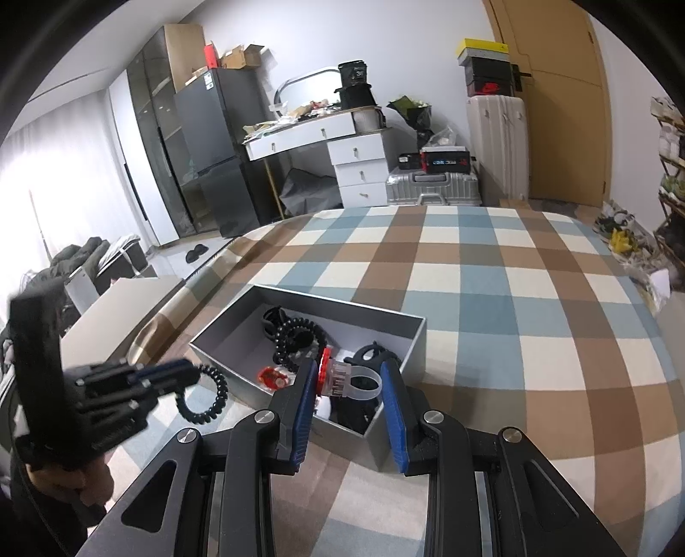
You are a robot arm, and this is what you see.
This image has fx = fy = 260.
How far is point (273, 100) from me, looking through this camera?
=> 63.6 in.
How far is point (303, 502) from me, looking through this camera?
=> 5.6 in.
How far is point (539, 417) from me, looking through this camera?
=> 5.9 in.
